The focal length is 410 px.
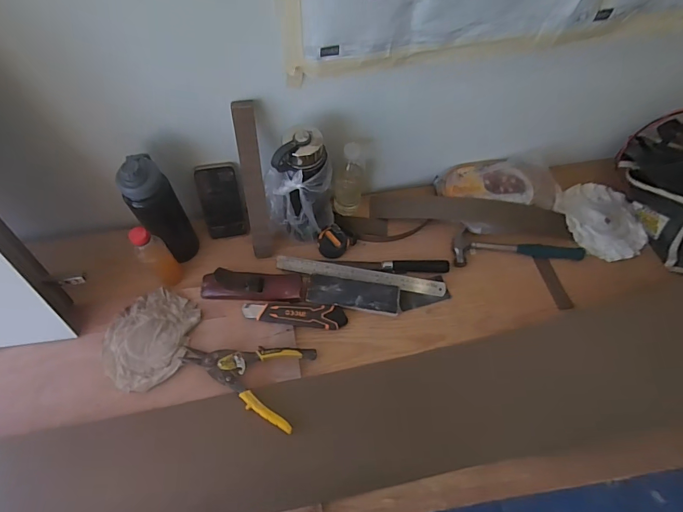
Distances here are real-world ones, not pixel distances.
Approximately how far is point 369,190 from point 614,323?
1.693ft

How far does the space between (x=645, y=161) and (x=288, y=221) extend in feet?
2.30

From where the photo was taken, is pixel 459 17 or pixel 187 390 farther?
pixel 187 390

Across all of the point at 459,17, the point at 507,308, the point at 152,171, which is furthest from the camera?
the point at 507,308

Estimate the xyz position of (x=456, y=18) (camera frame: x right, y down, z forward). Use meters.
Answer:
(0.151, -0.317, 0.559)

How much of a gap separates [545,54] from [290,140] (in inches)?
16.13

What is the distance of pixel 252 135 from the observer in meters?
0.66

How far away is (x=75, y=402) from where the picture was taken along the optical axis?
662 mm

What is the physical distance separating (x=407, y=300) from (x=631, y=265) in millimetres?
453

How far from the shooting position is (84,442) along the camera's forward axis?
2.116ft

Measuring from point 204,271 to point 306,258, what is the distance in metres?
0.21

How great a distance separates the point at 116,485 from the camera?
0.64 m

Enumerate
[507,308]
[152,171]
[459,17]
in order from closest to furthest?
1. [459,17]
2. [152,171]
3. [507,308]

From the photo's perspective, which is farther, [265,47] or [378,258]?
[378,258]

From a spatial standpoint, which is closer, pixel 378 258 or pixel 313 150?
pixel 313 150

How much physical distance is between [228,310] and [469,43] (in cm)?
59.0

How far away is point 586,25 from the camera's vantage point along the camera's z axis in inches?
24.08

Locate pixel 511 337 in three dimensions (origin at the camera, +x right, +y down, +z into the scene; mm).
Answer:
(316, 153, 799)

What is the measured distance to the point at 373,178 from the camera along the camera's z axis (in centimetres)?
85.6

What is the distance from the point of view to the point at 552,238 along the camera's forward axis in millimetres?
878

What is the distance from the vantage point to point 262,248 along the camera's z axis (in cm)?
79.6

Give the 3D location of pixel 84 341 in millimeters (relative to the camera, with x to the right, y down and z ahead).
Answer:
(-482, 161, 714)

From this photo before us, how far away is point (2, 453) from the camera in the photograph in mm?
619
